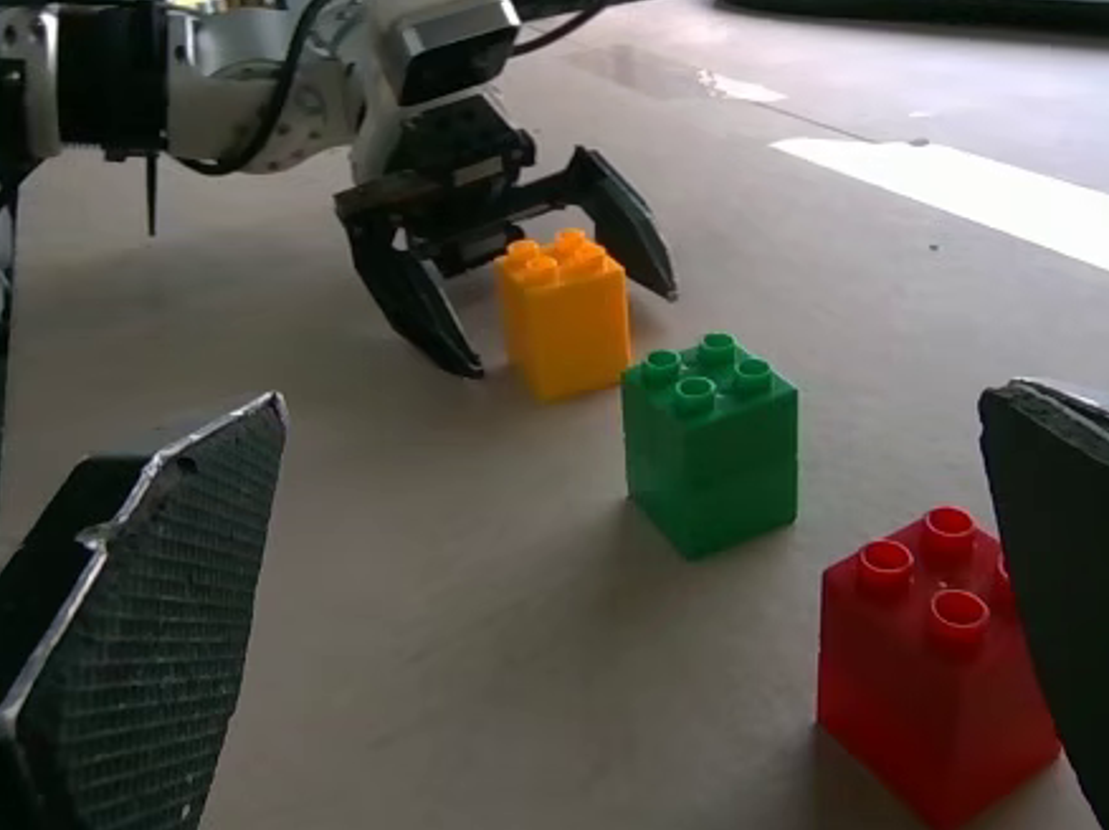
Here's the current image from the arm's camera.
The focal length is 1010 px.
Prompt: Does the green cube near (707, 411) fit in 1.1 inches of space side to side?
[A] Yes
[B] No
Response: B

